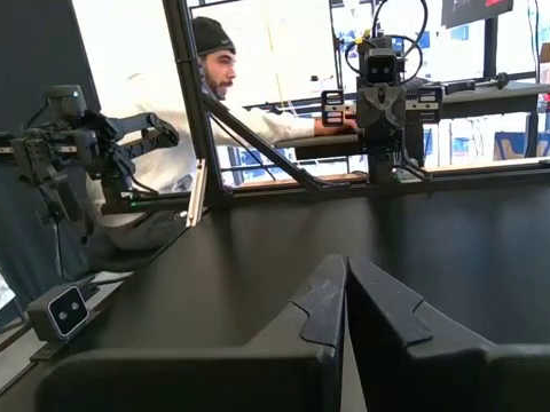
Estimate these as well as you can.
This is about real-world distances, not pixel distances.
* **Distance (the point at column 479, row 94, the point at column 540, row 298):** 82 cm
* **the point at column 540, row 298 vs the point at column 316, row 135 farther:** The point at column 316, row 135
* **the point at column 248, row 21 or the point at column 364, row 277 farther away:** The point at column 248, row 21
